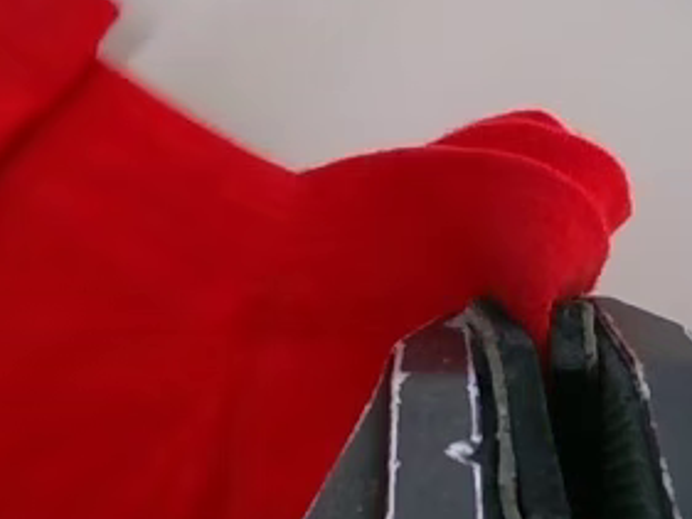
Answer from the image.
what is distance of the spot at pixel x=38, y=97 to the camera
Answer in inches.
approximately 5.7in
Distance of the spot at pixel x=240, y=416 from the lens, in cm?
approximately 12.0cm
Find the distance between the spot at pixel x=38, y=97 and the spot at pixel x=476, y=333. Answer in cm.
approximately 8.9cm
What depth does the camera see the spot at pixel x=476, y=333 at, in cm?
approximately 8.2cm
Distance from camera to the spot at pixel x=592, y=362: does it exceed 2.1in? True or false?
true
